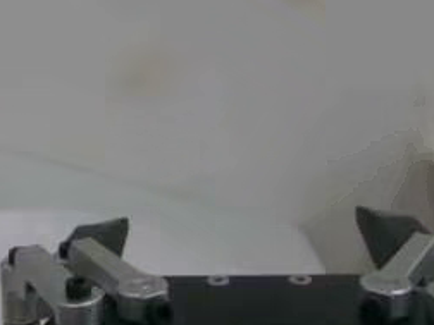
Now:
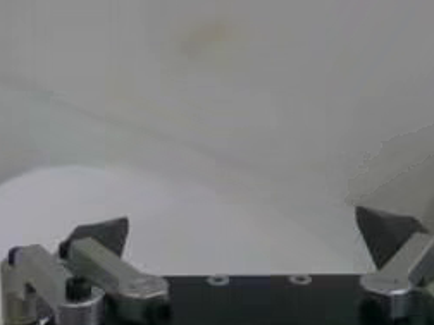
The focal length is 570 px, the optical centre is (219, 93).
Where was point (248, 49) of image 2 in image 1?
[189, 84]
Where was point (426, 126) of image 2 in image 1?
[371, 149]
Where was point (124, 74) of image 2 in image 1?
[69, 117]
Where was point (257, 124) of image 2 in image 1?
[203, 158]
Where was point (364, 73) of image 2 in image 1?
[305, 101]
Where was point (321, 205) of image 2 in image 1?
[268, 234]
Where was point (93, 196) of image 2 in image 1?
[18, 242]
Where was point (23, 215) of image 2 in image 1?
out of view
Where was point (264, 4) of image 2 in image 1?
[201, 40]
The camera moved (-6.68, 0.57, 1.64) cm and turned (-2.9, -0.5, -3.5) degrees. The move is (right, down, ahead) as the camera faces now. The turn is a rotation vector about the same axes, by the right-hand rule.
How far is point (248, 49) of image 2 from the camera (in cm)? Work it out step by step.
In image 1: (189, 84)
Lens distortion: small
Corrected for the turn = (189, 84) rotated by (2.9, 0.5, 3.5) degrees = (195, 53)
Shift in x = 195 - 248 = -53 px
Pixels from centre = 195 - 219 = -24 px
Depth = (focal length · move right - pixels from centre · move ahead) / shift = (570 · (-6.68) - (-24) · 1.64) / (-53) = (-3807.6 - (-39.36)) / (-53) = -3768.24 / (-53) = 71.1 cm
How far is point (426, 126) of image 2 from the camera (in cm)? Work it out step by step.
In image 1: (371, 149)
Lens distortion: small
Corrected for the turn = (371, 149) rotated by (2.9, 0.5, 3.5) degrees = (373, 129)
Shift in x = 373 - 426 = -53 px
Pixels from centre = 373 - 219 = 154 px
Depth = (focal length · move right - pixels from centre · move ahead) / shift = (570 · (-6.68) - 154 · 1.64) / (-53) = (-3807.6 - 252.56) / (-53) = -4060.16 / (-53) = 76.6 cm
